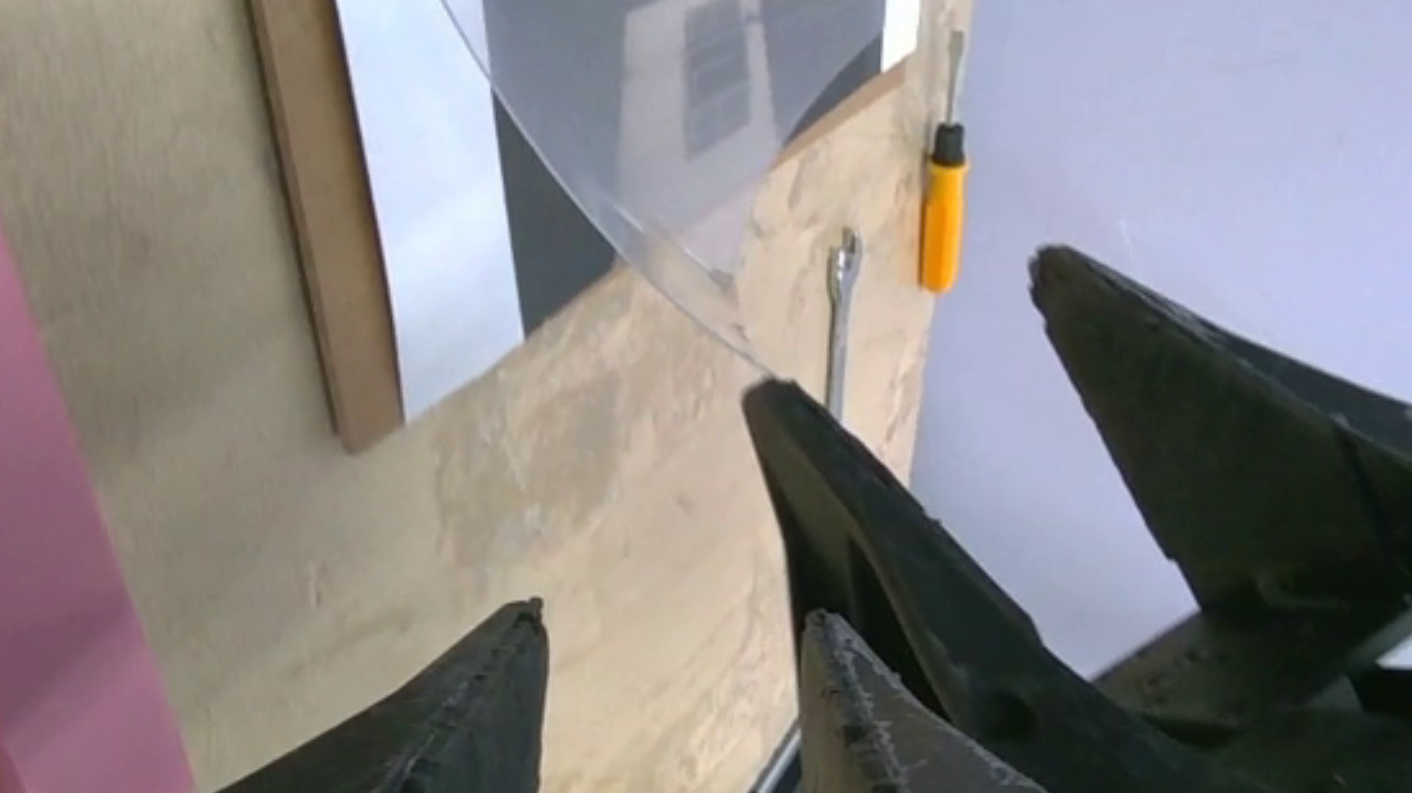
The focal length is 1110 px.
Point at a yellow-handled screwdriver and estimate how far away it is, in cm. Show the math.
Position in the image: (946, 147)
Endpoints: (936, 291), (958, 30)
Apparent size = sqrt((958 - 936)^2 + (291 - 30)^2) = 262 px
Actual size ≈ 12.4 cm
Distance = focal length * actual size / apparent size = 1110 * 12.4 / 262 = 52.5 cm
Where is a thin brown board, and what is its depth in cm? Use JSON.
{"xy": [342, 186], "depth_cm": 17.6}
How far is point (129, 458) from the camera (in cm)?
15.7
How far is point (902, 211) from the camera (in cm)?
48.8
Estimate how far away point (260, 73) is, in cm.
16.1
